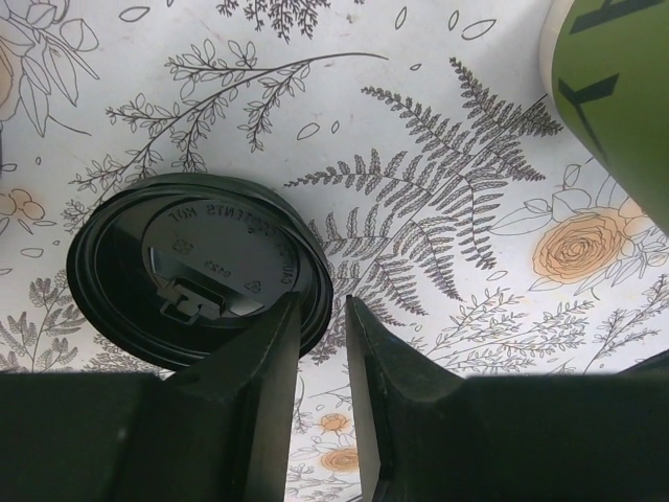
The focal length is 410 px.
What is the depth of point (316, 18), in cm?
11.6
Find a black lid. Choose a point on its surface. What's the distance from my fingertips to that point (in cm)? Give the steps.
Where the fingertips would meet: pixel (322, 304), depth ~ 14.9 cm
Black lid: pixel (178, 264), depth ~ 15.5 cm
Ahead = object depth - fingertip depth = 15.5 - 14.9 = 0.6 cm
Right of the fingertips ~ -5.5 cm
Down from the fingertips ~ -1.4 cm
Distance = sqrt(ahead**2 + right**2 + down**2) = sqrt(0.6**2 + (-5.5)**2 + (-1.4)**2) = 5.7 cm
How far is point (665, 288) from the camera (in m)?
0.197
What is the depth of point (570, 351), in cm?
22.7
